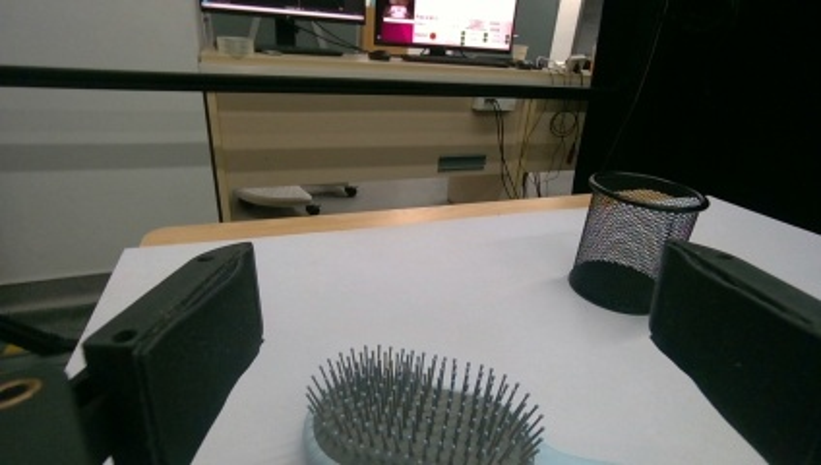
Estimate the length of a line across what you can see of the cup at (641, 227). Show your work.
True size ≈ 12.7 cm
Edges: (624, 313), (652, 176)
Size in pixels = sqrt((652 - 624)^2 + (313 - 176)^2) = 140 px
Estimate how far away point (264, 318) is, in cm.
31.3
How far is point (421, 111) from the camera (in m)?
1.518
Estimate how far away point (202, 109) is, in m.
1.241
